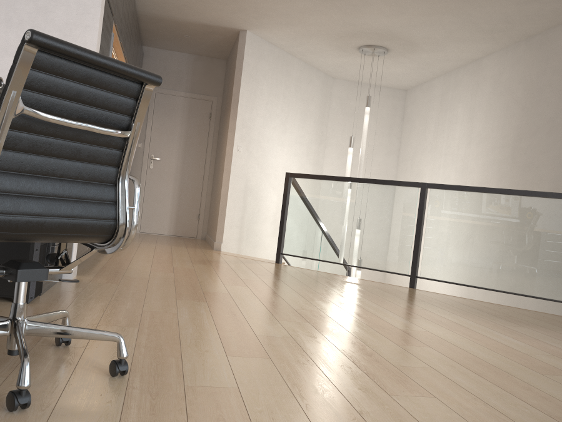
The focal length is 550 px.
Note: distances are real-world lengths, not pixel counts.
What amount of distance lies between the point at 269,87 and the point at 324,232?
241 cm

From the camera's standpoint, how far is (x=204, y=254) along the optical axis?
20.1ft

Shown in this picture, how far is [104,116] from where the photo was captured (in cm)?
171

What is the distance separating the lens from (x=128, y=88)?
1.74 m

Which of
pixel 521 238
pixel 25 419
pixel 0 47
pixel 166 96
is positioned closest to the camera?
pixel 25 419

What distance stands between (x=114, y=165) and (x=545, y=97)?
496cm

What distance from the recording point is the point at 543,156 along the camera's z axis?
5.43 metres

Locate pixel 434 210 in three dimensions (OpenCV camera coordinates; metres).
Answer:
(1.43, -0.01, 5.18)

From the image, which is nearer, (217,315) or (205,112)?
(217,315)

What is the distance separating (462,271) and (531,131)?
1.76 metres

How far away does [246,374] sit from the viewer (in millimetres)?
2005

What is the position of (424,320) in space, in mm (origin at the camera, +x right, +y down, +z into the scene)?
(921, 703, 3550)

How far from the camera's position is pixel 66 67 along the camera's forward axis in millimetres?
1547

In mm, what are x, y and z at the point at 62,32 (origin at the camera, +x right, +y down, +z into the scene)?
(-1386, -1131, 3514)

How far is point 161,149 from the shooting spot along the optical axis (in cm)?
812

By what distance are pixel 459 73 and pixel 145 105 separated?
628cm

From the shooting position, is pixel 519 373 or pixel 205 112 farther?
pixel 205 112

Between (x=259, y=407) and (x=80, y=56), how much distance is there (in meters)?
1.14

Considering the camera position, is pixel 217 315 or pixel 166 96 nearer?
pixel 217 315

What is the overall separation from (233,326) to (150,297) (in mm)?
747

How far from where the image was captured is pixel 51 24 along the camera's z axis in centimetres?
350

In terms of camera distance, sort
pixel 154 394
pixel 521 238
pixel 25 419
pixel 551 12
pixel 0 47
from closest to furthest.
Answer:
1. pixel 25 419
2. pixel 154 394
3. pixel 0 47
4. pixel 521 238
5. pixel 551 12

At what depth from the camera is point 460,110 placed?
7121 millimetres
